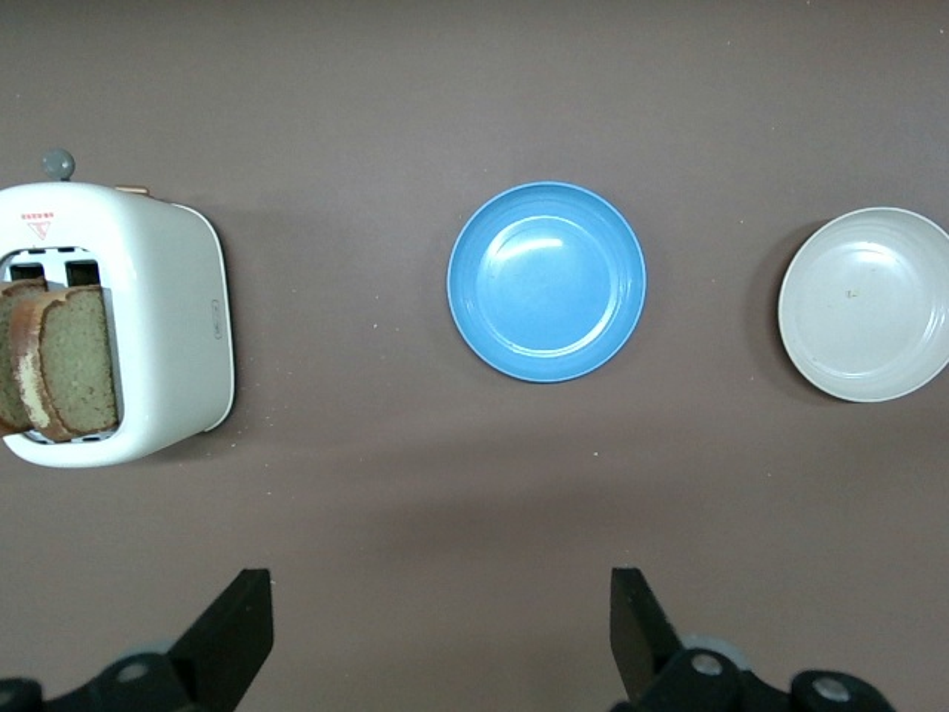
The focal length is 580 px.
Q: What does the blue plate measure across?
A: 19.8 cm
Q: Who's farther from the camera here, the white toaster or the blue plate?
A: The blue plate sits farther back.
Q: Between the blue plate at pixel (549, 266) and the white toaster at pixel (153, 255), how far is it?
A: Approximately 35.7 cm.
